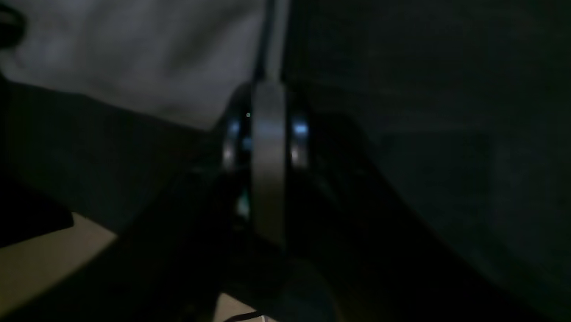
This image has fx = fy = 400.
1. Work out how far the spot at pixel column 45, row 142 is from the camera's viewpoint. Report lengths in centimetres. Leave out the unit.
25
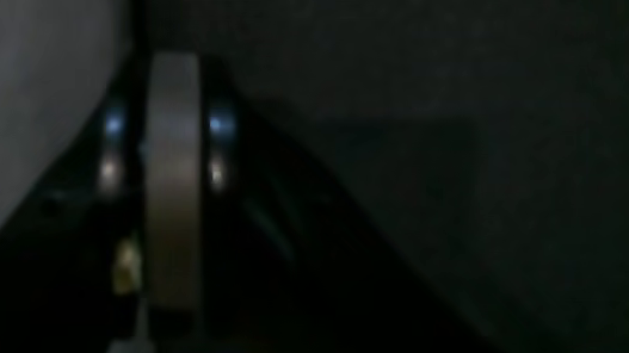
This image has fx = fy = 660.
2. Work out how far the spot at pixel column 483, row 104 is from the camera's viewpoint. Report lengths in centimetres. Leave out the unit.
18
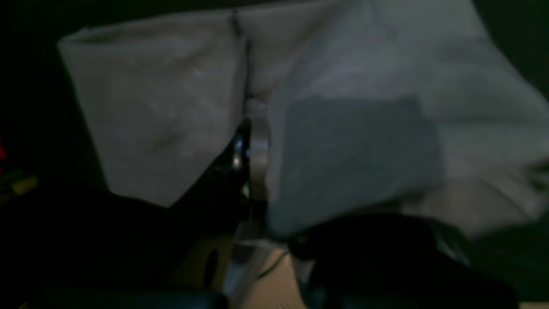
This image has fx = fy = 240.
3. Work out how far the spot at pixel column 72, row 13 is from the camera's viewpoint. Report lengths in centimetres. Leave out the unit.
24
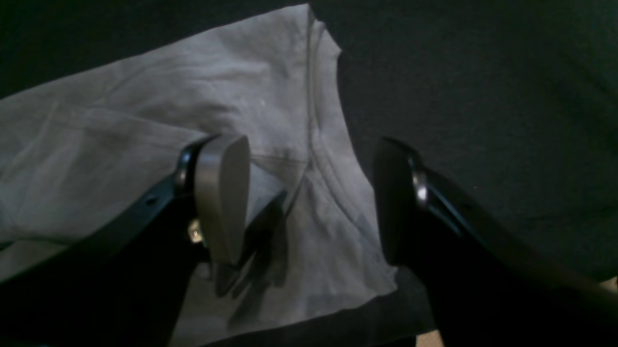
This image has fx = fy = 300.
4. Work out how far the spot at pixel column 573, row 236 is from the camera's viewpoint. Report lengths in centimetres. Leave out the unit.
22
